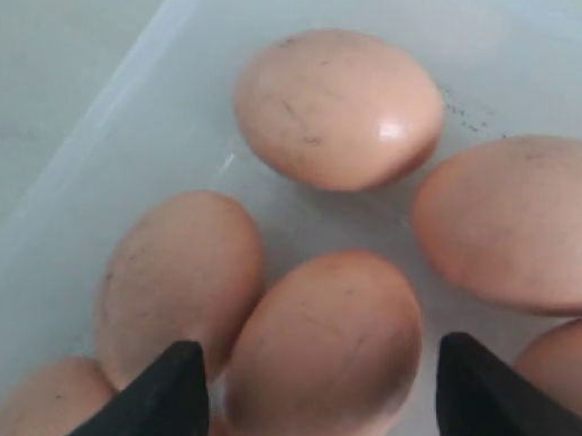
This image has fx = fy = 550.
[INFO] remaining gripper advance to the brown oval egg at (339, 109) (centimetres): 4
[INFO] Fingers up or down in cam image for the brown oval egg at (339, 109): up
